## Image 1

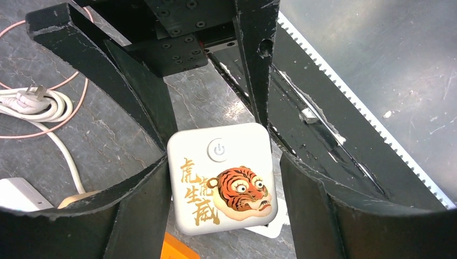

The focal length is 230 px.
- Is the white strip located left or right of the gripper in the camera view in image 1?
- right
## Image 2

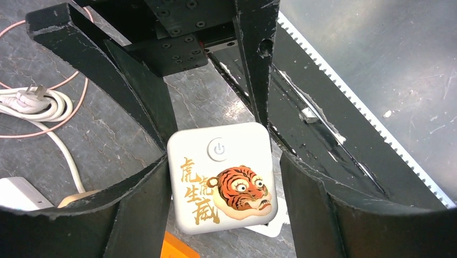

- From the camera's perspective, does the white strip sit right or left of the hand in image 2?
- right
